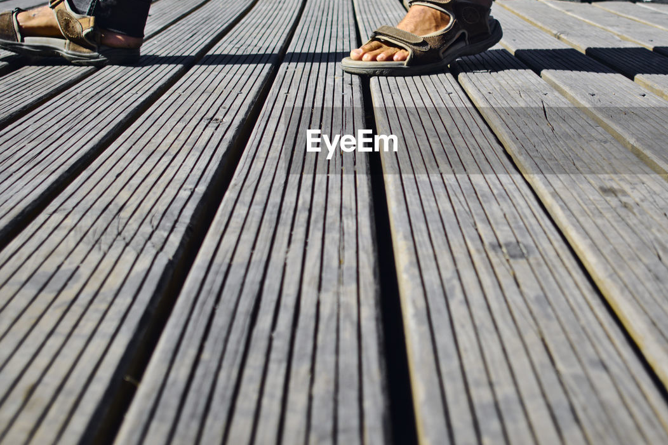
max dimension of the sandal sole located at (x=423, y=68) (m): 0.27
the brown leather sandal located at (x=437, y=44) depth (m): 1.92
